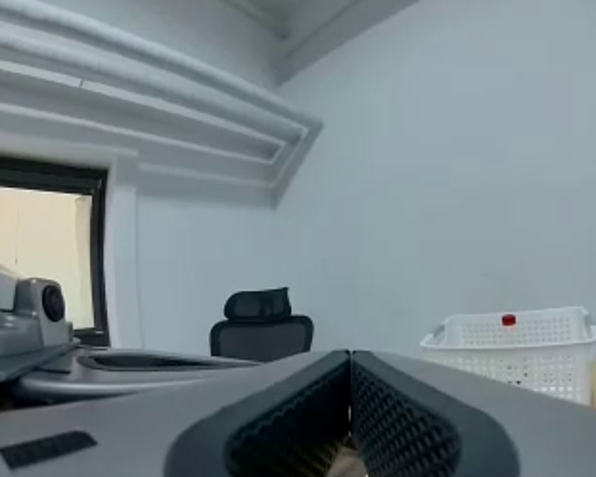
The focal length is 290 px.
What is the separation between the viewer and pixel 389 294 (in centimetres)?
139.2

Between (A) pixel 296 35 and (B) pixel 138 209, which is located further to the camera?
(A) pixel 296 35

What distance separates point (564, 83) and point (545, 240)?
0.677m

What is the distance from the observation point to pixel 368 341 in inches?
58.33

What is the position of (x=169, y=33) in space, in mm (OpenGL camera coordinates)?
(-828, 1195, -1482)

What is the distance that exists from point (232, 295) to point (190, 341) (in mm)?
350

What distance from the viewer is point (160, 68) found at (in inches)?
42.83

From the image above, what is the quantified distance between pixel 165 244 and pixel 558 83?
6.507 ft

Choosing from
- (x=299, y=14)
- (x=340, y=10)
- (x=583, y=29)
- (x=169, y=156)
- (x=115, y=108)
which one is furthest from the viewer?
(x=299, y=14)

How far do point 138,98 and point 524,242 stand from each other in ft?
6.178

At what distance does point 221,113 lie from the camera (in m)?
1.479

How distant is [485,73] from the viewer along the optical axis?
100.3cm

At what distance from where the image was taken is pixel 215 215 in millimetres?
1692

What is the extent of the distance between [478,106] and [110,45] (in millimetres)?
1572

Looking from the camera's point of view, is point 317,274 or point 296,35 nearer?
point 317,274

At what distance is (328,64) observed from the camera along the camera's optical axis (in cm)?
165.1

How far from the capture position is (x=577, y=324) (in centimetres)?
49.3

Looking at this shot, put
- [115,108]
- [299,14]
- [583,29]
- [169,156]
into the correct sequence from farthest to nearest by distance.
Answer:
[299,14]
[169,156]
[115,108]
[583,29]

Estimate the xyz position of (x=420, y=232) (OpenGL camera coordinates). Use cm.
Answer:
(56.8, 1.9, -127.1)

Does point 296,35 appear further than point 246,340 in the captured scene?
Yes

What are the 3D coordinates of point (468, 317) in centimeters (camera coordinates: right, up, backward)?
(46.0, -23.0, -70.6)

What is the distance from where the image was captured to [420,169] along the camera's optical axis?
1259 millimetres

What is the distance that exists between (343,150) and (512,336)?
4.141 feet
